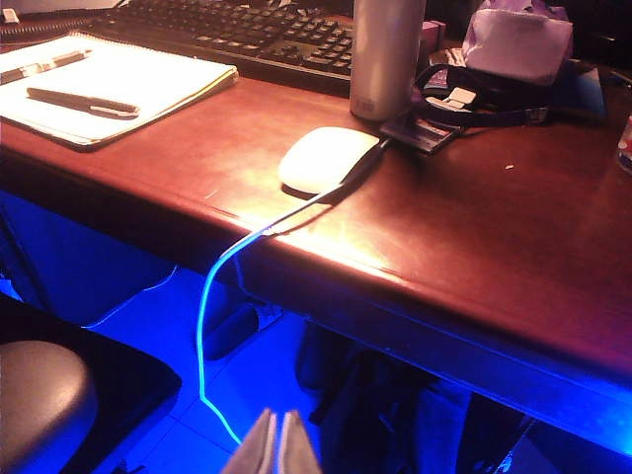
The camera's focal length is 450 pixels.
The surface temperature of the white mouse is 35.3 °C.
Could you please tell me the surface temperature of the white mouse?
The surface temperature of the white mouse is 35.3 °C.

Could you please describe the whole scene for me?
A reddish-brown wooden desk holds a notepad, a black keyboard, a white mouse, a metallic tumbler and a small light purple pouch. Bright blue light fills the space beneath the desk, and part of a dark chair shows at the lower left. The tips of a gripper are visible at the bottom edge.

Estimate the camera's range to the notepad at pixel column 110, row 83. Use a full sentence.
The image puts the notepad at pixel column 110, row 83 at a depth of 0.514m.

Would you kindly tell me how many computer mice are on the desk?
One computer mouse.

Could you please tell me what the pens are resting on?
The pens are resting on the open notepad.

